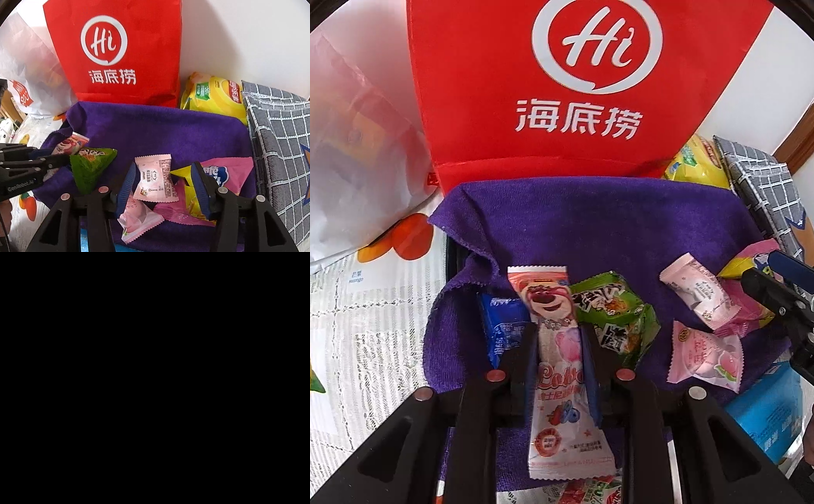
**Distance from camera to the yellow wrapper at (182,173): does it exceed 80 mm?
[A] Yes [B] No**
A

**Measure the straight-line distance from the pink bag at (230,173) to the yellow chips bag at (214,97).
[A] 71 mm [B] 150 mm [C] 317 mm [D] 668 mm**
B

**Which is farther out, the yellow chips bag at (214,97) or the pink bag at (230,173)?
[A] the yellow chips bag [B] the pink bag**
A

